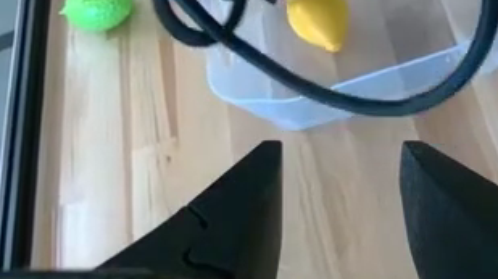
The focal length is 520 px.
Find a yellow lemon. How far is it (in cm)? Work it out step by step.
Location: (316, 5)
Edge pixels: (287, 3), (347, 23)
Size in pixels = √((347 - 287)² + (23 - 3)²) = 63 px
Physical size ≈ 4.6 cm
Distance from the camera = focal length · physical size / size in pixels = 520 · 4.6 / 63 = 38.0 cm
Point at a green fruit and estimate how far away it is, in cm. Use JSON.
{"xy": [100, 0], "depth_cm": 45.1}
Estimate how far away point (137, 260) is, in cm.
6.0
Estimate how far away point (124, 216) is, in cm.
38.4
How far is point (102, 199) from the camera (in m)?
0.397
